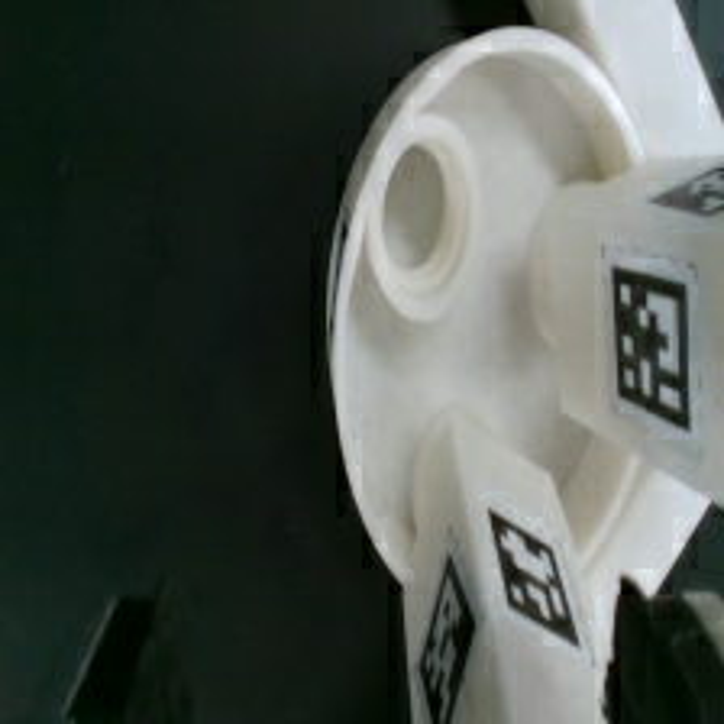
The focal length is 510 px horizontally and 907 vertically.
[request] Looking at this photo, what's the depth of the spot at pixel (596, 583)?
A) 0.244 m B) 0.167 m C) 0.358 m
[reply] B
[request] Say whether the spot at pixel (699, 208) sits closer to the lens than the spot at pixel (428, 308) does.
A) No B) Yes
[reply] B
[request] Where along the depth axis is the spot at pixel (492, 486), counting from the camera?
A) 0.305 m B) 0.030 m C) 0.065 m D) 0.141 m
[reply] D
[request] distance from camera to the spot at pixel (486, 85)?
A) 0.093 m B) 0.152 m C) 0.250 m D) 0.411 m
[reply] B
